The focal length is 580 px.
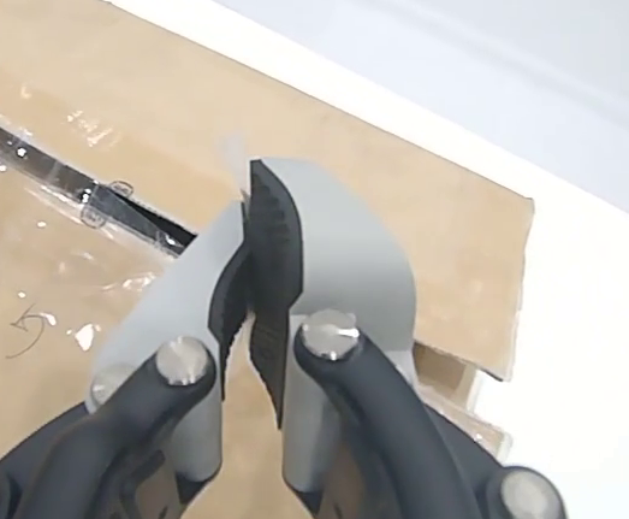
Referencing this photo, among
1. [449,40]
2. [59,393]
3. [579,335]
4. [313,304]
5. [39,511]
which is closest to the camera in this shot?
[39,511]

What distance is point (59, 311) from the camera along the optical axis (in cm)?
22.5

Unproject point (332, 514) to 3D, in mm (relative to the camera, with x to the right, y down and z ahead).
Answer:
(2, 39, 95)

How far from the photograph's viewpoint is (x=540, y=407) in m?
0.424

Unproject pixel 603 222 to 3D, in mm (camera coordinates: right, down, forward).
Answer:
(238, -28, 500)

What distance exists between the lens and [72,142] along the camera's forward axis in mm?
247

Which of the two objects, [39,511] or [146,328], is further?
[146,328]

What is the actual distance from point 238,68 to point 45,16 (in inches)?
4.32

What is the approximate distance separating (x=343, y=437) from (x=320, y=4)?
1.486 metres

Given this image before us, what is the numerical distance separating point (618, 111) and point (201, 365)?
1.627 meters

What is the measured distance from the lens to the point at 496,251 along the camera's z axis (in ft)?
0.924

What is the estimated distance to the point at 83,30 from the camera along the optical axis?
11.57 inches

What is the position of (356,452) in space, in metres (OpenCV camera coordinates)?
(0.005, 0.026, 0.084)

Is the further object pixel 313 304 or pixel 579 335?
pixel 579 335

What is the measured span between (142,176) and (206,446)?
0.577 feet

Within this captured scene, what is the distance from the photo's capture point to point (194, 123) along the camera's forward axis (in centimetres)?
27.6

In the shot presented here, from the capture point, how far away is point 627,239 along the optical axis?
1.631ft

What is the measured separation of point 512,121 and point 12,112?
4.276ft

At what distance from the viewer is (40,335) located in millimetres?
222

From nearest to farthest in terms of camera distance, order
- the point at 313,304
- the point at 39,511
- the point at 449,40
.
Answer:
the point at 39,511, the point at 313,304, the point at 449,40

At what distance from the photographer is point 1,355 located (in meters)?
0.218

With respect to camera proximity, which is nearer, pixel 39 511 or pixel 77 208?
pixel 39 511

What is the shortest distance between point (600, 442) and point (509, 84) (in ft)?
3.852
